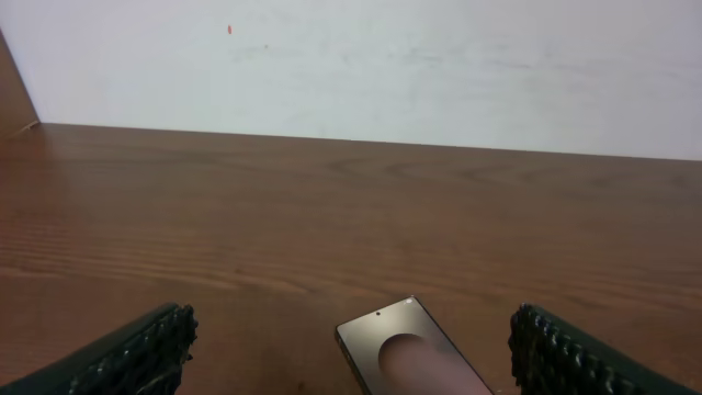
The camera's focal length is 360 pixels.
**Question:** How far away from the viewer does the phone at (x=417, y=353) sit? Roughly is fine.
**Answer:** 26 cm or so.

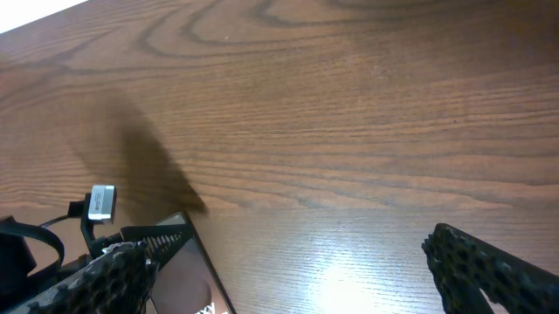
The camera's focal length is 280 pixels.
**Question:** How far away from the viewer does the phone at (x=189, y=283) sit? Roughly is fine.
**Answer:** 38 cm or so.

